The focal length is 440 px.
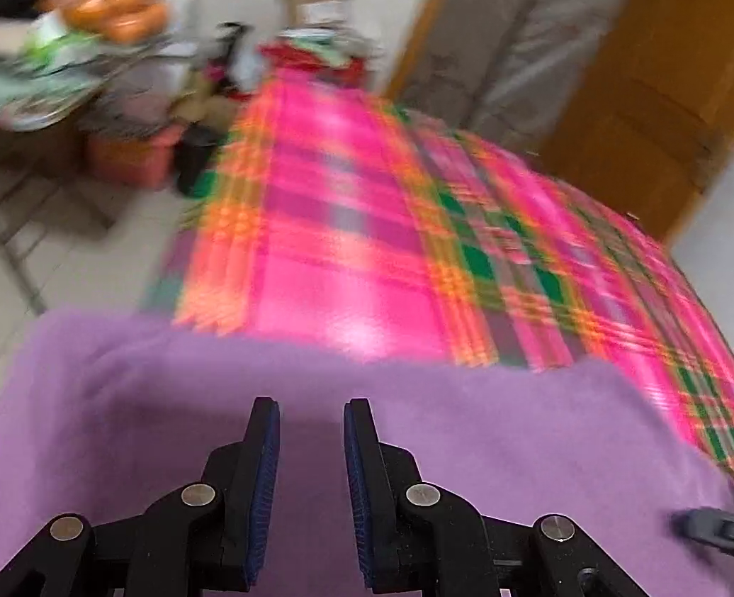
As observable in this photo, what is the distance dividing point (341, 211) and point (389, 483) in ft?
0.767

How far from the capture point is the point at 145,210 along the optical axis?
121.4 centimetres

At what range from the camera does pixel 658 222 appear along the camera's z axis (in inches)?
41.58

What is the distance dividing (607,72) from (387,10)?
96.1 cm

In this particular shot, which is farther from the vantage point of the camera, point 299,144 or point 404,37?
point 404,37

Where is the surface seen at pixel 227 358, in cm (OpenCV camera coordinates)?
(-5.3, 2.3, 15.9)

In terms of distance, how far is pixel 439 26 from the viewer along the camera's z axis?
1.566m

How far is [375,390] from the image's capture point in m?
0.184

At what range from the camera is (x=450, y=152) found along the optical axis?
488 millimetres

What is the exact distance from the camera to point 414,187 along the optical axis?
14.65 inches

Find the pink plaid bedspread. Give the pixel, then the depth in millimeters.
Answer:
[390, 236], 300 millimeters

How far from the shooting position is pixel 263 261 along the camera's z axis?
0.761 ft

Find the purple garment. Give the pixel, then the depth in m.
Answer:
(305,491), 0.145 m

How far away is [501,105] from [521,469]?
197.7 cm

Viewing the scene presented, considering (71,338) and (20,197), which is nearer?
(71,338)

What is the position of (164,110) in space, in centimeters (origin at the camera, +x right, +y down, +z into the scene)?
(-63.3, -60.6, 119.5)

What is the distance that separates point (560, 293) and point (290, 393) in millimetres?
273

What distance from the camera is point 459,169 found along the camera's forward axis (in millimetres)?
454

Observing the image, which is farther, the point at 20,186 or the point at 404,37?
the point at 404,37
